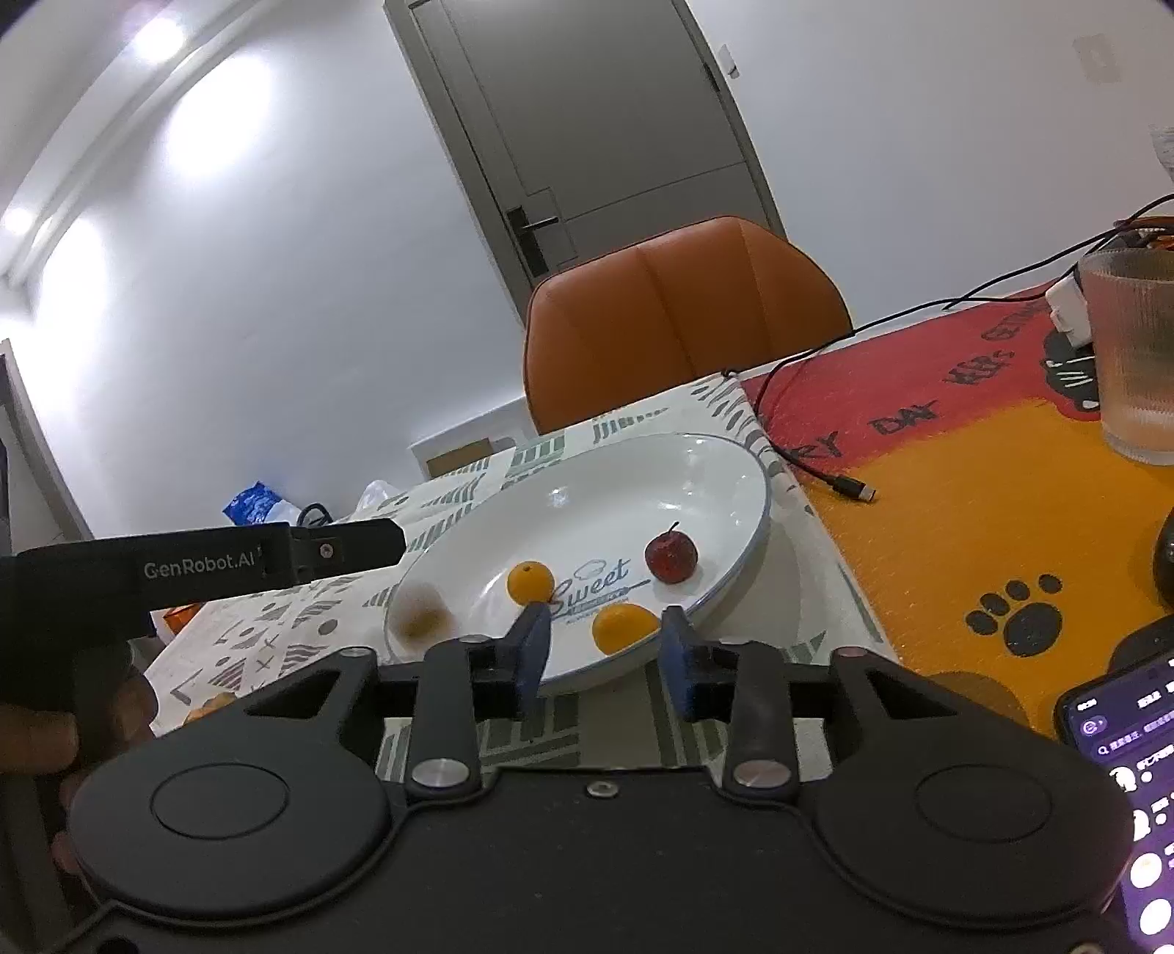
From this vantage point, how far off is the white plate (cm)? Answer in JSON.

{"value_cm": 28.5}

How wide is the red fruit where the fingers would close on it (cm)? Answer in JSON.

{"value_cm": 2.5}

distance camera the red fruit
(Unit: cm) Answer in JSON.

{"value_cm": 25.5}

